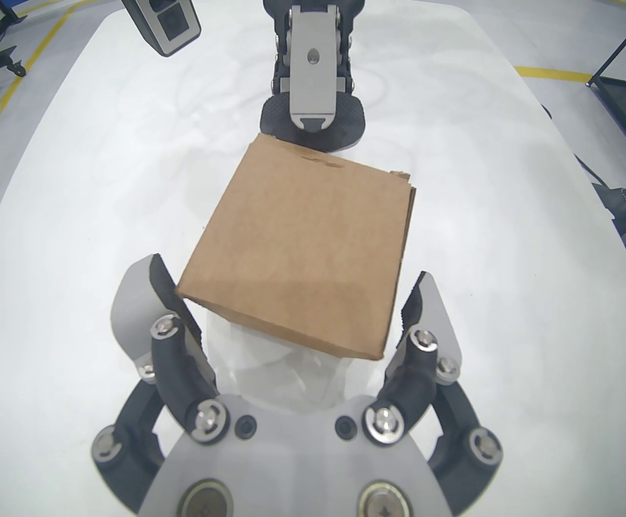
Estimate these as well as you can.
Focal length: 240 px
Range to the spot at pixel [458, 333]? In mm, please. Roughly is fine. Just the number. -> 163
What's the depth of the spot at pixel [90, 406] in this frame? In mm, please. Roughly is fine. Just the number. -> 142
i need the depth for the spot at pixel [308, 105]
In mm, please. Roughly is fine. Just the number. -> 105
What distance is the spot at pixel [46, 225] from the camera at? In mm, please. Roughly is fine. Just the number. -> 189
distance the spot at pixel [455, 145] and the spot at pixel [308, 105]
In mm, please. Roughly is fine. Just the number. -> 205
